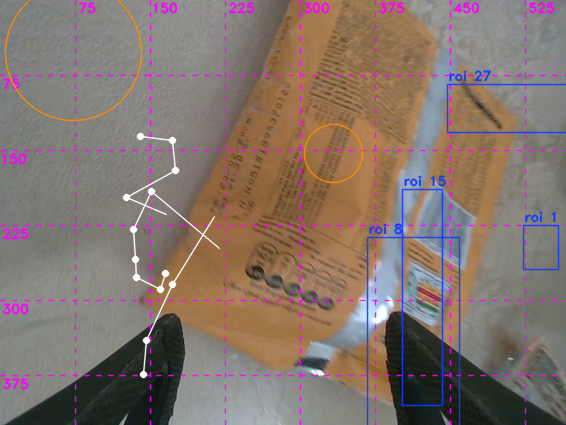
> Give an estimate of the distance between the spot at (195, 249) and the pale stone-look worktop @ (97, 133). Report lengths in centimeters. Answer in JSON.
{"answer_cm": 5.6}
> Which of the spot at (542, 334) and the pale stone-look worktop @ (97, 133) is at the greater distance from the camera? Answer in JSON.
{"answer": "spot at (542, 334)"}
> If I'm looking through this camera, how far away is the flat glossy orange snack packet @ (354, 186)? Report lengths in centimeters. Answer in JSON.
{"answer_cm": 12.9}
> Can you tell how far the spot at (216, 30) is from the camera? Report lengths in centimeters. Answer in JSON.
{"answer_cm": 14.3}
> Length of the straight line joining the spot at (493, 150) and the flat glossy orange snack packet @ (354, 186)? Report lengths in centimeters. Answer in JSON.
{"answer_cm": 11.0}
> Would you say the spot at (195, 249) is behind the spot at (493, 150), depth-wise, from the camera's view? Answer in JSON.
{"answer": false}
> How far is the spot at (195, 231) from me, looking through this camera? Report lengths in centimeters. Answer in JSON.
{"answer_cm": 12.1}
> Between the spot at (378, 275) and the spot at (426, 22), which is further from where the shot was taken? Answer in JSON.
{"answer": "spot at (426, 22)"}
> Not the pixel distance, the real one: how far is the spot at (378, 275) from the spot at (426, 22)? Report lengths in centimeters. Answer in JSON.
{"answer_cm": 15.5}
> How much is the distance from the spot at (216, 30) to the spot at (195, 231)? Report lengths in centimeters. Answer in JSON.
{"answer_cm": 8.6}
